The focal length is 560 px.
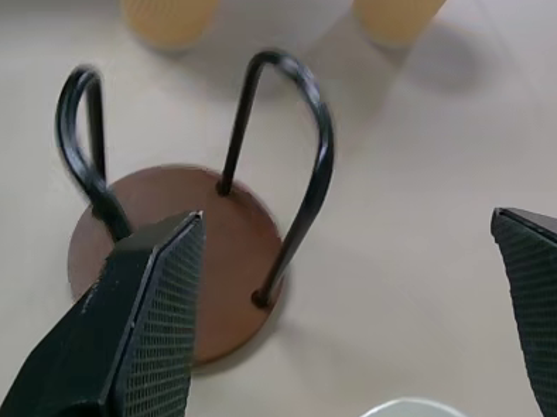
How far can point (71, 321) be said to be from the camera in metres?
0.070

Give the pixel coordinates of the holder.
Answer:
(229, 280)

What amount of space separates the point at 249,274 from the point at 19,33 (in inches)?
7.92

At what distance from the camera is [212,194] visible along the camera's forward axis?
302 millimetres

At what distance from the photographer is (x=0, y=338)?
0.828ft

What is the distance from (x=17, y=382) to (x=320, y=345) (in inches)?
9.15

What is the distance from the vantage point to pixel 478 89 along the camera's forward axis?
40.3 cm

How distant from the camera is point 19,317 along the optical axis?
0.258m

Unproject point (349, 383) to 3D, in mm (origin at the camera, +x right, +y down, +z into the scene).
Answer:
(36, 87, 281)

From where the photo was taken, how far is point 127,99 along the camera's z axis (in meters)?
0.325

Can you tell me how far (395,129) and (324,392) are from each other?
6.98 inches

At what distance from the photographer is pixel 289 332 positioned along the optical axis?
28.5 cm

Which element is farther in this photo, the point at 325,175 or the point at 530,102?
the point at 530,102

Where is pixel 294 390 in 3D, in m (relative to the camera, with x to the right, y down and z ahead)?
(0.008, 0.087, 0.273)

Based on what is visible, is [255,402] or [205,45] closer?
[255,402]

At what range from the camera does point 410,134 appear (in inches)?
14.47

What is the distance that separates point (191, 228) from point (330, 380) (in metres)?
0.206
